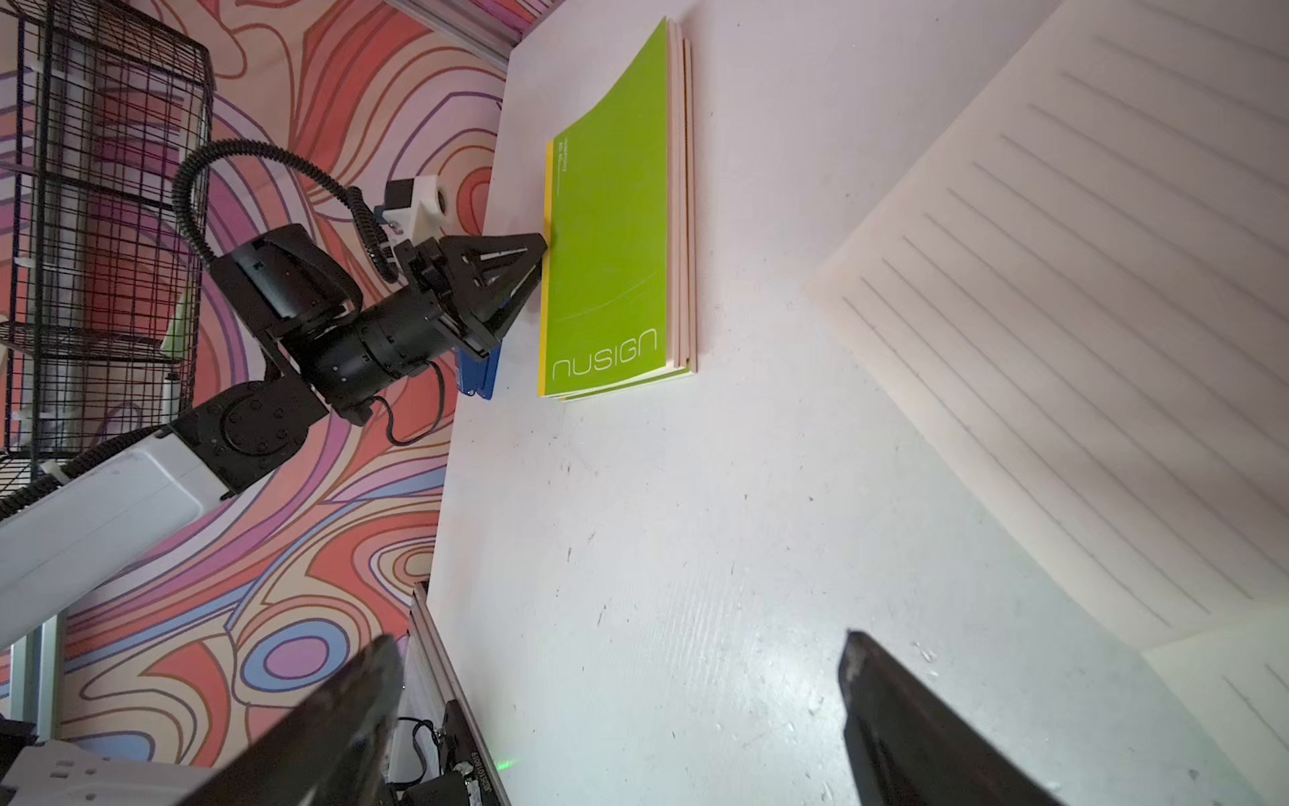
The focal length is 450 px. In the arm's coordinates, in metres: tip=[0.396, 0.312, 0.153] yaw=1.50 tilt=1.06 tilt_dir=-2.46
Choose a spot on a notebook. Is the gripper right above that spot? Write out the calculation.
Notebook: at (606, 266)
Where the gripper would land: (897, 594)
Gap right in the picture ≈ -0.154 m
Gap up in the picture ≈ 0.186 m
Picture right, in the arm's axes = (cos(yaw), sin(yaw)) = (cos(1.50), sin(1.50)) = (0.071, 0.997)
Picture up, in the arm's axes = (-sin(yaw), cos(yaw)) = (-0.997, 0.071)
Move = gap right × picture right + gap up × picture up = -0.154 × (0.071, 0.997) + 0.186 × (-0.997, 0.071) = (-0.196, -0.140) m
Goal = tip + move = (0.396, 0.312) + (-0.196, -0.140) = (0.200, 0.172) m
Distance to move = √((-0.196)² + (-0.140)²) = 0.241 m
Lined up (within 0.02 m)? 0.241 ≥ 0.02, so no
